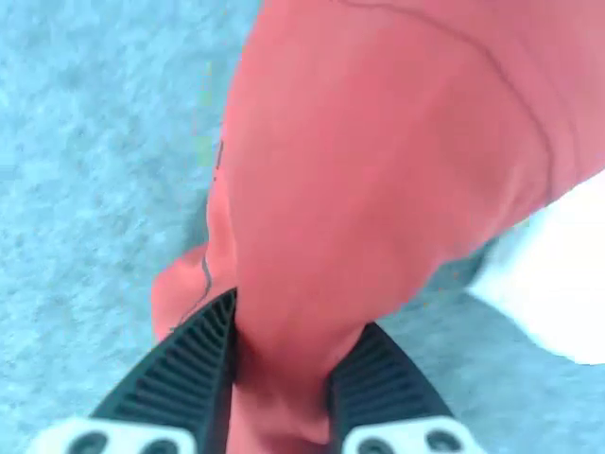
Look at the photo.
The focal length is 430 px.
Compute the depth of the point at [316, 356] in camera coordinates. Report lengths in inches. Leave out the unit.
4.2

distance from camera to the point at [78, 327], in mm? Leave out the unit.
230

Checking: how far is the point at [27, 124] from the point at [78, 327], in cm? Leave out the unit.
10.9

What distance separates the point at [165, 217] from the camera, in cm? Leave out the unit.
21.8

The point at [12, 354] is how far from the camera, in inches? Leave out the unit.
9.3

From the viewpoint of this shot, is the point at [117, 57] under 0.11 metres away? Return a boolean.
False

